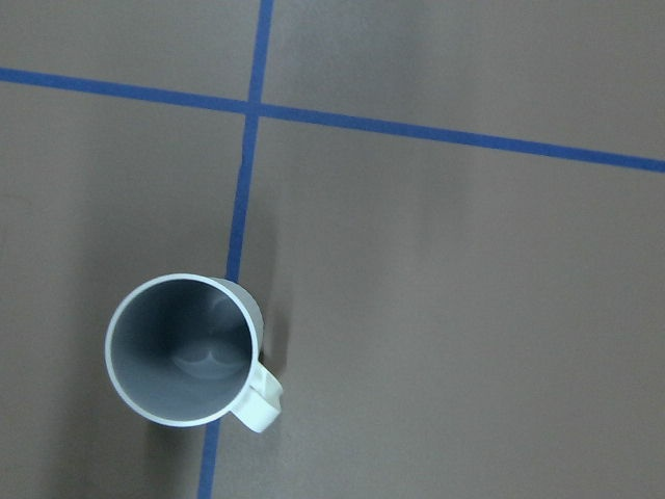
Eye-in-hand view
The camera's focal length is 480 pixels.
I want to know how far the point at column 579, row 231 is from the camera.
Somewhere near 14.9 in.
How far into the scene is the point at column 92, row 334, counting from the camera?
Its depth is about 13.7 in.
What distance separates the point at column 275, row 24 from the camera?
I'd estimate 14.4 in.
